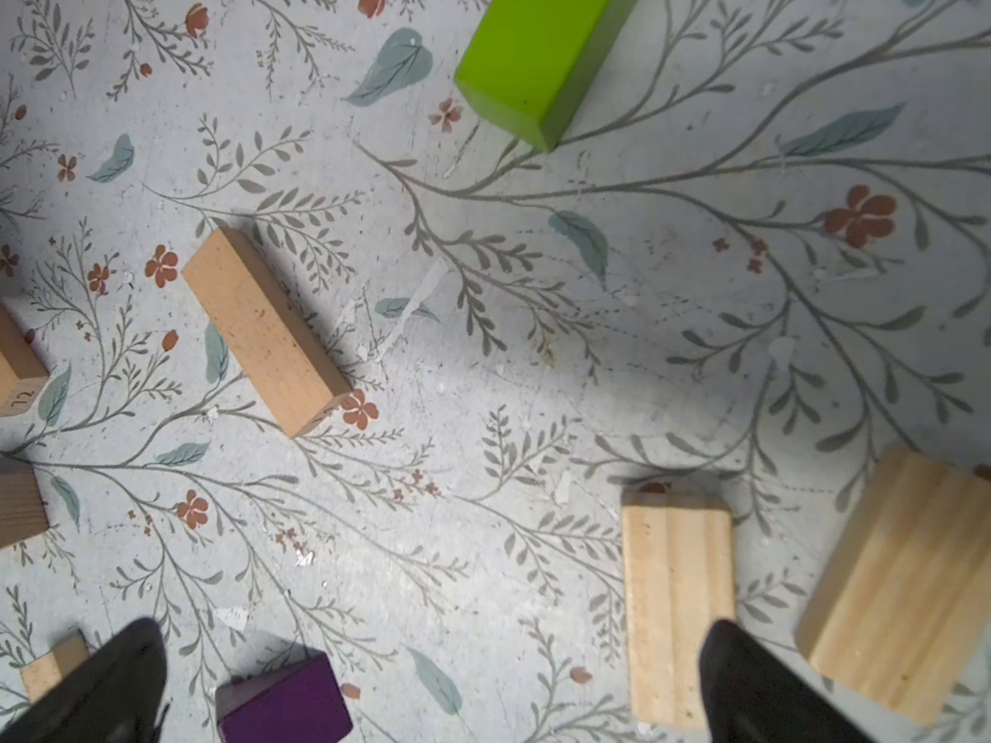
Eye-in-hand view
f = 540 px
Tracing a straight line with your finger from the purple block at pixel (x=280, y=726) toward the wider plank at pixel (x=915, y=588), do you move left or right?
Right.
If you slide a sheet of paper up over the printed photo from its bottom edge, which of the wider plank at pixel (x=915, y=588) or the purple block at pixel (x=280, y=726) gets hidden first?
The purple block.
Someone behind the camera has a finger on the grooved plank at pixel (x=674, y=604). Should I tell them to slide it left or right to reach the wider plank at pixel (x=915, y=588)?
Right.
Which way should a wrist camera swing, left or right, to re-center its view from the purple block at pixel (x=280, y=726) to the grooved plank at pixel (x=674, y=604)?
Right.
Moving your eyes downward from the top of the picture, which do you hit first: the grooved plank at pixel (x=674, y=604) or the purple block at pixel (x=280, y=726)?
The grooved plank.
